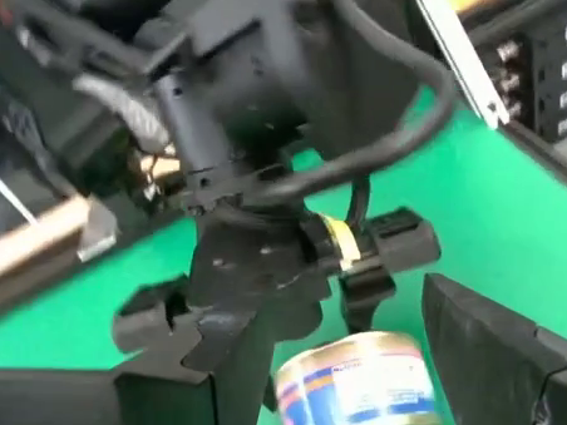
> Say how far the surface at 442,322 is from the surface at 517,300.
I get 19.8 centimeters.
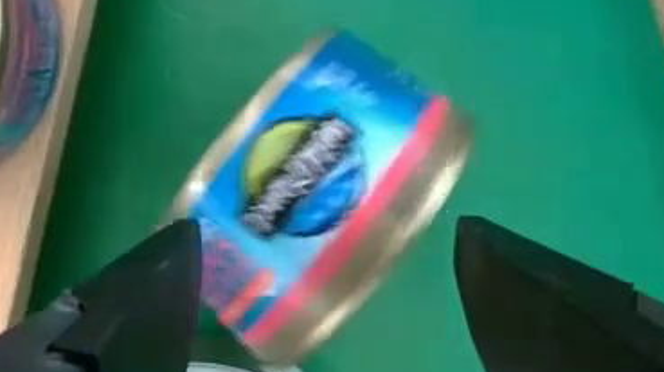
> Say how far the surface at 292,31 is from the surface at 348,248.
I get 9.9 centimeters.
